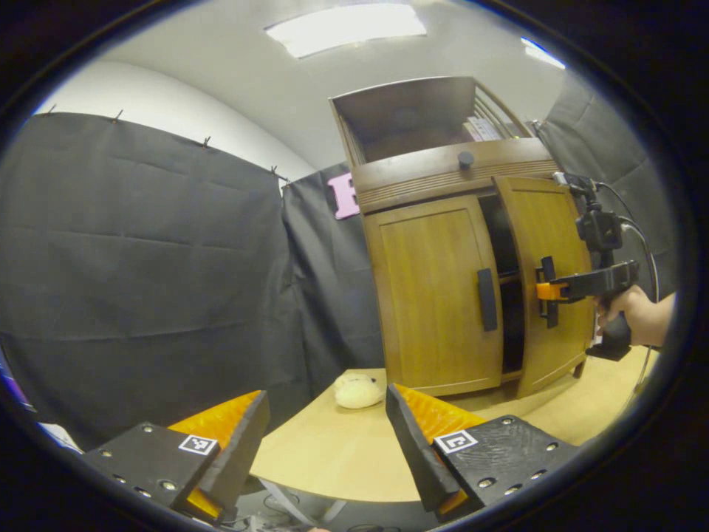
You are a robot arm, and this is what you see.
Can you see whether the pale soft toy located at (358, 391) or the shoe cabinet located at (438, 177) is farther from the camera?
The pale soft toy
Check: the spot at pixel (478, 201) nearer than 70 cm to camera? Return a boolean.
True
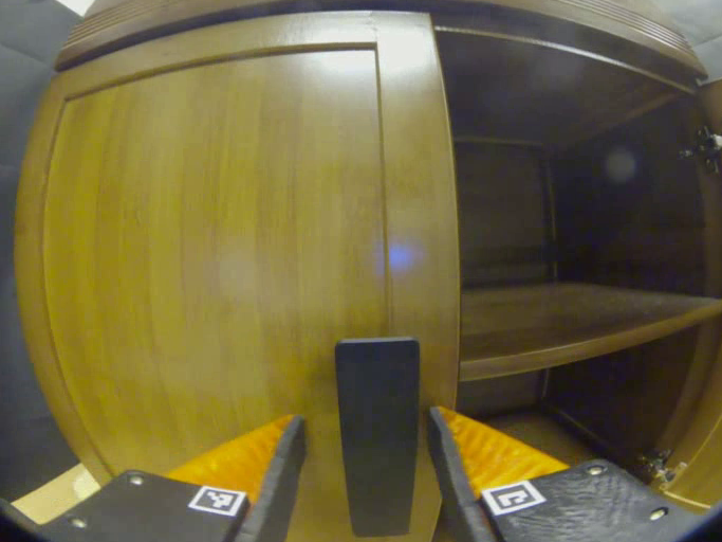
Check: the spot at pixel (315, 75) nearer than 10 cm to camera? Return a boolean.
False
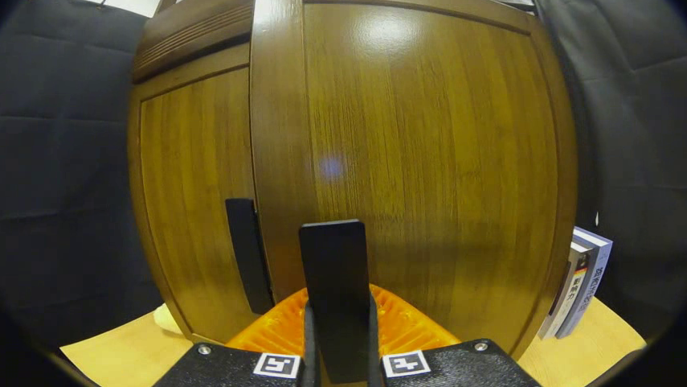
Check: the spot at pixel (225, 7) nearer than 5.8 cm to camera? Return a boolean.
False
